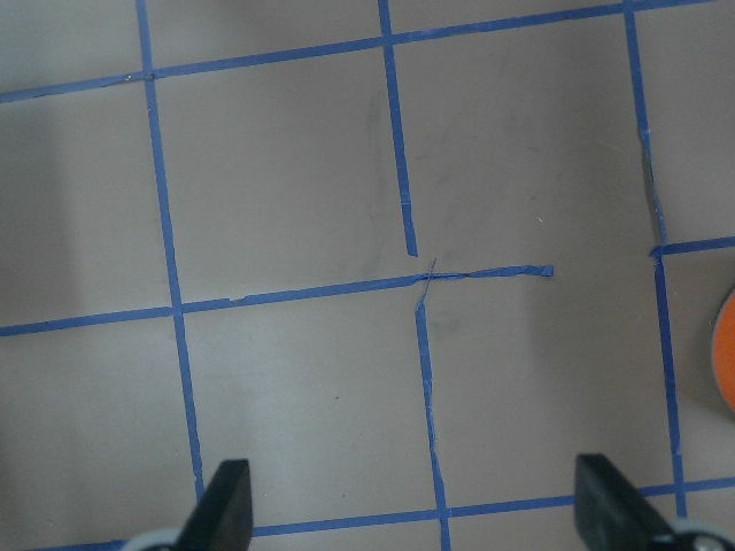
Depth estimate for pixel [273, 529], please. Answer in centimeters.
approx. 54 centimeters

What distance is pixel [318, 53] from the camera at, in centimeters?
approx. 54 centimeters

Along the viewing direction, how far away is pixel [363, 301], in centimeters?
approx. 54 centimeters

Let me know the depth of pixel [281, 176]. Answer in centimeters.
approx. 54 centimeters

